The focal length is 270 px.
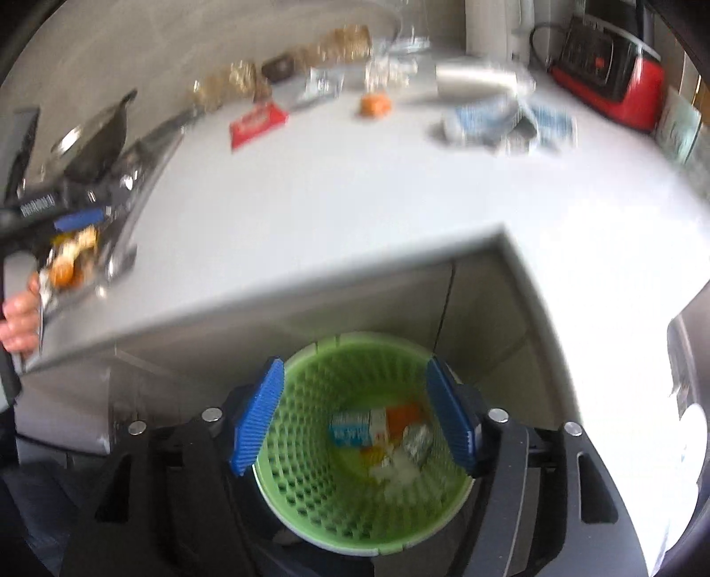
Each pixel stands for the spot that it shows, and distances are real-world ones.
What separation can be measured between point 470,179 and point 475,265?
0.254 feet

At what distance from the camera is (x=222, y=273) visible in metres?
0.209

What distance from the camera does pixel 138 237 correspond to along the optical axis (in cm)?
28.2

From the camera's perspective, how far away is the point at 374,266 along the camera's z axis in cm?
19.1

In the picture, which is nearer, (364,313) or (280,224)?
(280,224)

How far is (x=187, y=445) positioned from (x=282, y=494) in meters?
0.301

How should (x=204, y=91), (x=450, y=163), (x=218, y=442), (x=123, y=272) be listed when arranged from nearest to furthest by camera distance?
(x=218, y=442)
(x=450, y=163)
(x=123, y=272)
(x=204, y=91)

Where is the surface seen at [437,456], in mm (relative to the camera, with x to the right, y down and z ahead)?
(143, 281, 391)

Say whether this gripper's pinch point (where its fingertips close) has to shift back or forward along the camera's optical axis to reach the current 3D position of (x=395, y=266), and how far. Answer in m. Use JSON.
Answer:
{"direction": "forward", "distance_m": 0.065}

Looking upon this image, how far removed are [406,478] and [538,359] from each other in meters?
0.364

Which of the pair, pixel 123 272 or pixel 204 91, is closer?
pixel 123 272

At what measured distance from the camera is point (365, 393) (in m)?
0.512

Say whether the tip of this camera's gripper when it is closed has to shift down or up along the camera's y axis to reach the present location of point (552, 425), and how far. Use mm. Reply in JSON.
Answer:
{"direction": "down", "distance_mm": 66}

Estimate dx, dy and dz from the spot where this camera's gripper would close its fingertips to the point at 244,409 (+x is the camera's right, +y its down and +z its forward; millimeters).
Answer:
(-36, 1, -52)

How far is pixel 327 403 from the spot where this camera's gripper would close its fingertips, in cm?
36.2

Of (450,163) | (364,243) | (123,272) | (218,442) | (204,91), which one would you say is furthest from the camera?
(204,91)

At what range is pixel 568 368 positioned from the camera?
0.123 m

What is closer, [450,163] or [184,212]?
[450,163]

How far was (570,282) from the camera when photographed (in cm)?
14.5

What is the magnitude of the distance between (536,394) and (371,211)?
0.674ft

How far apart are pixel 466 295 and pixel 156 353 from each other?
39.3 cm

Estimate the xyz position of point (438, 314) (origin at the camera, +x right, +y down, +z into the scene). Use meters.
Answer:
(0.102, 0.028, 0.321)

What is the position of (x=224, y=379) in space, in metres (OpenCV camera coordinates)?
(-0.234, 0.158, 0.438)

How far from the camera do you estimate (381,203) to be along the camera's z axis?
20.8 centimetres

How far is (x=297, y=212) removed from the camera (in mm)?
223

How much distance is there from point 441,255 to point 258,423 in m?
0.163

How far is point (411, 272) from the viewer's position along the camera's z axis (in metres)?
0.228
